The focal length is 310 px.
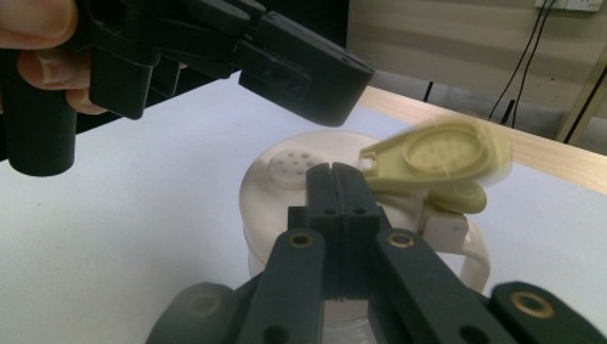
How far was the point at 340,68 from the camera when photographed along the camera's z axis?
97mm

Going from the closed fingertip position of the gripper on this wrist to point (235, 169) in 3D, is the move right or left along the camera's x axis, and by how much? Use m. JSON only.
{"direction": "left", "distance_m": 0.080}

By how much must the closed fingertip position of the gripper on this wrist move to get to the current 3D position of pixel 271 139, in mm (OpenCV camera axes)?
(-47, -44, 258)

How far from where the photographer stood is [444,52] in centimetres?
135.3

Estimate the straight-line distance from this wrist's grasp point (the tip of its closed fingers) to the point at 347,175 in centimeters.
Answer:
1.8

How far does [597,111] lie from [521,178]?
1174mm

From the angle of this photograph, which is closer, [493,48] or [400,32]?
[493,48]

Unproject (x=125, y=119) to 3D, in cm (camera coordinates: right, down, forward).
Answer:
(-25.2, -7.3, 43.9)

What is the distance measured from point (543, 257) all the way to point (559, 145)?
205mm

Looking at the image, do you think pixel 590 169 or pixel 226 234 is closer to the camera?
pixel 226 234

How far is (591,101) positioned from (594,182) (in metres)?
1.077

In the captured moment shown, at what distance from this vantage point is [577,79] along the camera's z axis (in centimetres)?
111.2

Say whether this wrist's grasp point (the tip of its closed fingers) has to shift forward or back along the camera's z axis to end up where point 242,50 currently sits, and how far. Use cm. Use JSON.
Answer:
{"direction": "back", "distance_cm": 1.8}

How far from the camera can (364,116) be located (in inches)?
15.59

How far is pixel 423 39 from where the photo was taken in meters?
1.387

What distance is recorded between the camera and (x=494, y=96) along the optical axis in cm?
130.6

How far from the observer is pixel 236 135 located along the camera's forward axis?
38.4cm

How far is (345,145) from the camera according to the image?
140 millimetres

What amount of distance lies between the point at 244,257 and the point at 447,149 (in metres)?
0.178

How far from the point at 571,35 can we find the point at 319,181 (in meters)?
1.395

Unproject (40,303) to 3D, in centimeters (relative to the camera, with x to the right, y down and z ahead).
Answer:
(-18.7, 9.4, 22.1)

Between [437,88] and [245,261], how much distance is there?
5.460ft

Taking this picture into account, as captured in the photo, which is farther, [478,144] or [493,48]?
[493,48]

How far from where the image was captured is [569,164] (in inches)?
13.05

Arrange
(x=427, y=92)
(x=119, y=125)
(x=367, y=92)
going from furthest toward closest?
1. (x=427, y=92)
2. (x=367, y=92)
3. (x=119, y=125)

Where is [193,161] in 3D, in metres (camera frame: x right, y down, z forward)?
(-0.122, -0.011, 0.347)

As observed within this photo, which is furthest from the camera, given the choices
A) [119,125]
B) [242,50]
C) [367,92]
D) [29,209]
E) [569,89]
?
[569,89]
